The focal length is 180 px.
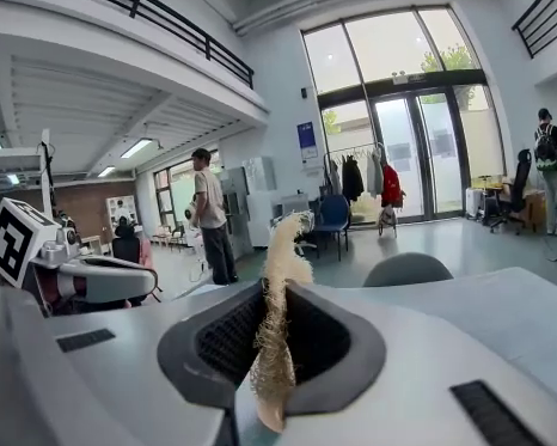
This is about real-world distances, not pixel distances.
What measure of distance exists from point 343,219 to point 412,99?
8.786 ft

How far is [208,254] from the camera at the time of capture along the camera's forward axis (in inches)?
80.98

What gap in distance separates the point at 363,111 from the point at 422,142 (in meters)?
1.244

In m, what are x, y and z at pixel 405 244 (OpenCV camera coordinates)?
(1.841, 0.367, 2.341)

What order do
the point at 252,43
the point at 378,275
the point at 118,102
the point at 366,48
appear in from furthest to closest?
the point at 252,43 → the point at 366,48 → the point at 118,102 → the point at 378,275

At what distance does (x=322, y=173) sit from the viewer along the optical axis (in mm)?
3140

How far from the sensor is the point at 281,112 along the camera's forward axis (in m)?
3.120

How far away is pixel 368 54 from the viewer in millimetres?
2405

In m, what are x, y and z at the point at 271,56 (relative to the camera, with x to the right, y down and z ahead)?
(-0.135, -3.511, 2.851)

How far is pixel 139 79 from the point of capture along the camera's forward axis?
1.198m

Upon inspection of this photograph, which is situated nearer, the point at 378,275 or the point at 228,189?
the point at 378,275

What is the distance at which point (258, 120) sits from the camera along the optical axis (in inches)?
118.31

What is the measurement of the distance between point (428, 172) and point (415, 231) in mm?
1113

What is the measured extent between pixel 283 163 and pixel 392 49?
329.4 cm

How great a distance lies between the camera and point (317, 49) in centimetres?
271.5

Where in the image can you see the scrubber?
(275, 346)

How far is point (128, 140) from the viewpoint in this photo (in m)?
2.773

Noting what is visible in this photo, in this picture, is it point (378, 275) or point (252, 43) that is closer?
point (378, 275)
